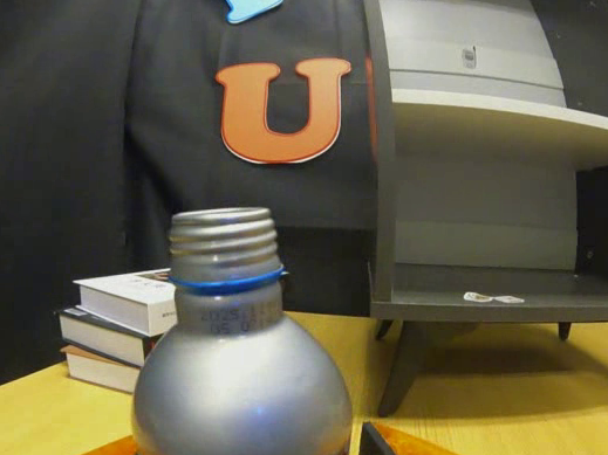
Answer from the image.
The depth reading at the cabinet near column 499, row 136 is 363 mm.
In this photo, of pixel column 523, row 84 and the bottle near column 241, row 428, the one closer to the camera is the bottle near column 241, row 428.
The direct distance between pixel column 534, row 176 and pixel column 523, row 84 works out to 182 mm.
